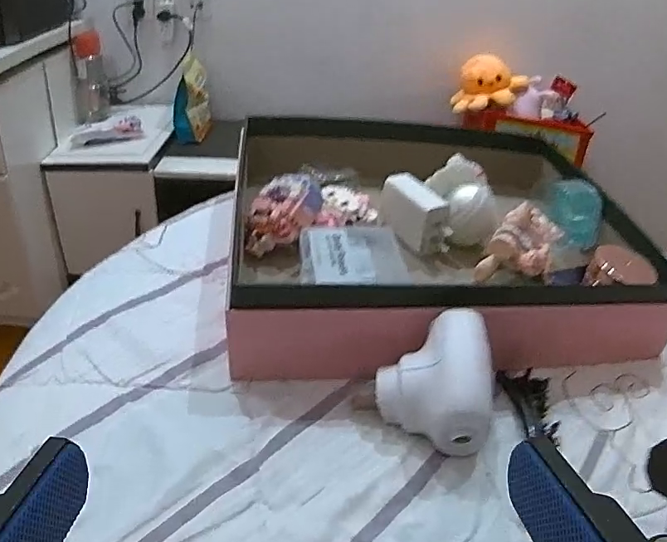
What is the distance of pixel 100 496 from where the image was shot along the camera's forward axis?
0.19 meters

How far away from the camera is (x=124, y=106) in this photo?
137.3 cm

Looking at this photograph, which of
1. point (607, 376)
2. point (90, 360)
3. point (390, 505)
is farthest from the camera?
point (607, 376)

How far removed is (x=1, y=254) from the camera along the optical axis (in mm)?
1083

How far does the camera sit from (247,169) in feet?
1.34

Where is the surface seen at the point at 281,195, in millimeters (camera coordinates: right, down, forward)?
(-36, -52, 351)

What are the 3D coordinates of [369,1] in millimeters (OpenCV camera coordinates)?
(109, -735, 1259)

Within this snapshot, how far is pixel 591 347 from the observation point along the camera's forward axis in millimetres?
279

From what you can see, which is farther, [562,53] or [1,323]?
[562,53]

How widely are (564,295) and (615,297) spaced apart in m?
0.04

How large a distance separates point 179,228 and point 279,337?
0.541 ft

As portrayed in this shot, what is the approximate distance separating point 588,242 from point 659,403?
5.99 inches

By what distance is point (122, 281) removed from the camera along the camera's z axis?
0.31 metres

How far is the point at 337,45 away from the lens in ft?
4.37

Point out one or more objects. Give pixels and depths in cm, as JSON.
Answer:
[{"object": "white gadget", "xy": [440, 383], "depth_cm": 21.6}, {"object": "pink box", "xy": [333, 341], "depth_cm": 24.9}]

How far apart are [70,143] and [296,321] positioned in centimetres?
118.7

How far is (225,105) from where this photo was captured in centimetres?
142.7

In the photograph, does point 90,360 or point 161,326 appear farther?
point 161,326
